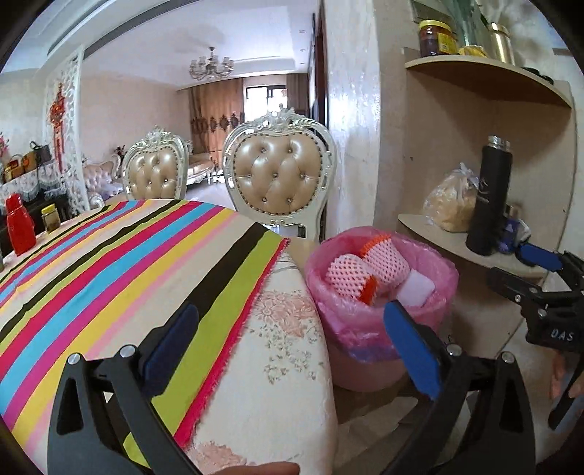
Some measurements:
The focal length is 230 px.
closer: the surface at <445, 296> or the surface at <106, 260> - The surface at <445, 296>
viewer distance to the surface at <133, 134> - 119.2 inches
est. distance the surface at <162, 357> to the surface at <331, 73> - 56.2 inches
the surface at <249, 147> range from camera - 38.7 inches
